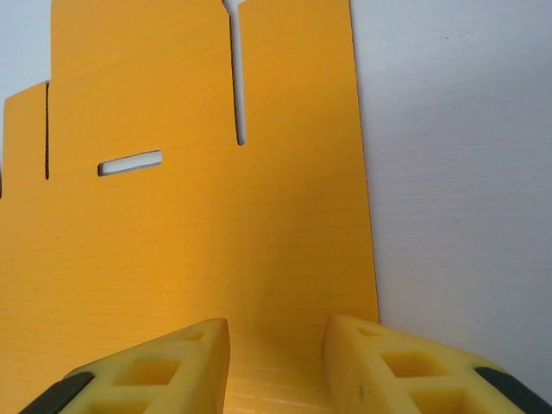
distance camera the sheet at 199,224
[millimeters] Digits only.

114

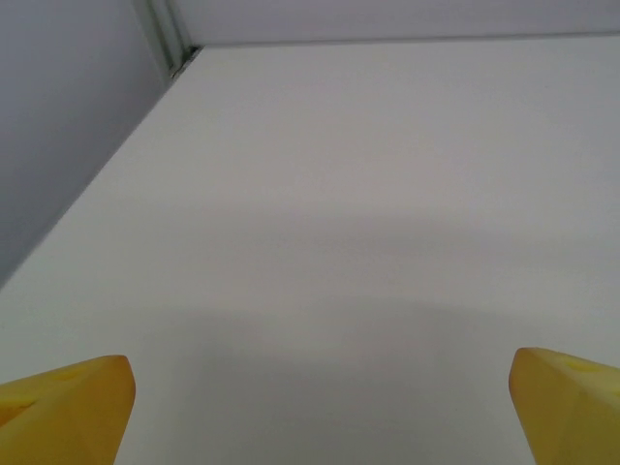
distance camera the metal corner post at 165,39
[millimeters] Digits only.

431

